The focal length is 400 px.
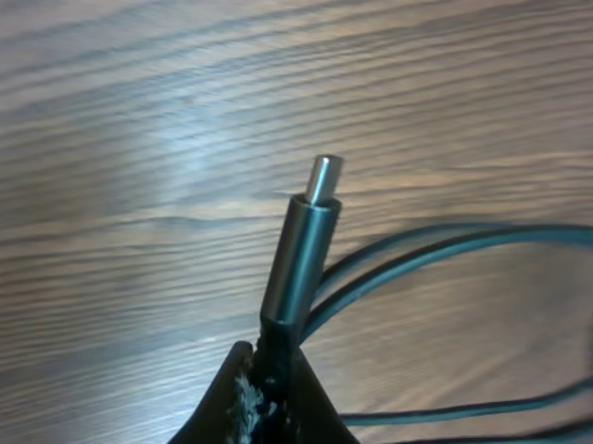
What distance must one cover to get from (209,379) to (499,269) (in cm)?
24.3

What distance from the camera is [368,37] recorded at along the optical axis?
0.863ft

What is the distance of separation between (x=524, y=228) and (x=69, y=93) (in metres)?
0.342

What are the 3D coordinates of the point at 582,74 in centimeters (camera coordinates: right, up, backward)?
(23.7, 12.3, -34.4)

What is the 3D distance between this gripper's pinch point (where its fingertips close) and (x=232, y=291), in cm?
15.5

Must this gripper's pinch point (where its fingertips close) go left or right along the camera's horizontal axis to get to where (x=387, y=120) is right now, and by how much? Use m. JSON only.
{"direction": "right", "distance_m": 0.067}

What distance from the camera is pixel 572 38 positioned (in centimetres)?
33.5

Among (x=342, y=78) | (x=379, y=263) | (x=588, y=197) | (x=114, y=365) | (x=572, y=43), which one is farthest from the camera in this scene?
(x=588, y=197)

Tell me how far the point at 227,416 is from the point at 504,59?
1.102ft

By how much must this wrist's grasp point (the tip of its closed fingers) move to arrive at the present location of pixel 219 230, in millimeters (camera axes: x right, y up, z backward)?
(-40, 29, -143)

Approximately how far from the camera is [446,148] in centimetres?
29.8

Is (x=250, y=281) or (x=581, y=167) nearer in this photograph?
(x=250, y=281)

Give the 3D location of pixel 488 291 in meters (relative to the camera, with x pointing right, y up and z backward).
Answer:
(0.154, -0.056, -0.331)

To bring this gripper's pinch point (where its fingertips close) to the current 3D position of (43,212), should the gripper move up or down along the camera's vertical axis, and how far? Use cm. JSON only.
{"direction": "up", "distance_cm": 3.9}

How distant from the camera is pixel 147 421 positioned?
235mm

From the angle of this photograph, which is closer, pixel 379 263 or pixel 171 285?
pixel 171 285

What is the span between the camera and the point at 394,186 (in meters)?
0.284

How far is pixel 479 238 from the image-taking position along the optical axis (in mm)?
321

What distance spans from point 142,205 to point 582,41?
369 mm

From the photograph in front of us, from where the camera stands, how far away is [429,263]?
30.4 cm

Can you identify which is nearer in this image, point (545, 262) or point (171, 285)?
point (171, 285)

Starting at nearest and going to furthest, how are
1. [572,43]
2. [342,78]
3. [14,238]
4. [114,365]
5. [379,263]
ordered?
[14,238] < [114,365] < [342,78] < [379,263] < [572,43]

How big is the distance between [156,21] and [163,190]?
91 mm

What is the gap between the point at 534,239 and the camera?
0.345m

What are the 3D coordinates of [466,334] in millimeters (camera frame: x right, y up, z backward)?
(135, -90, -327)

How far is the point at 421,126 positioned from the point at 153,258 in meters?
0.201

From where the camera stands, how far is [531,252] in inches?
13.60
